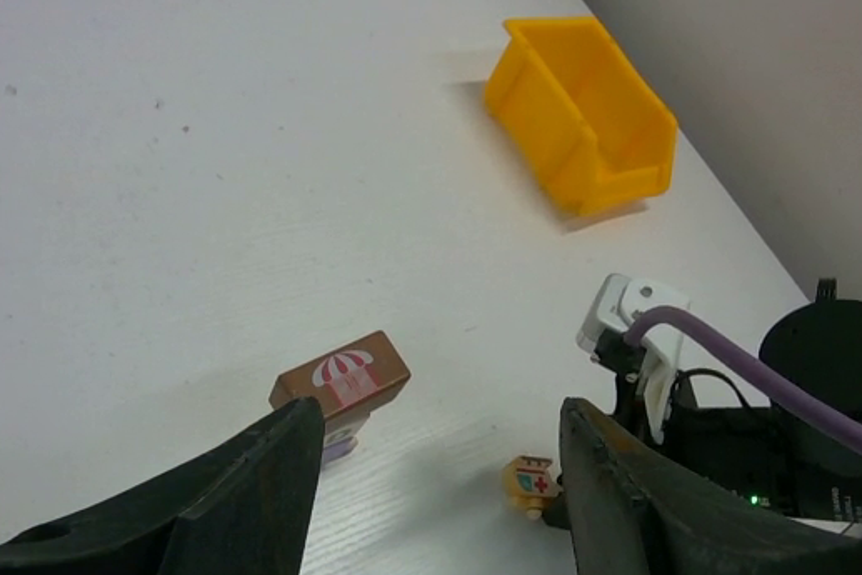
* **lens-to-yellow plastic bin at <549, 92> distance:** 554 mm
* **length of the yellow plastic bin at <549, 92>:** 200 mm
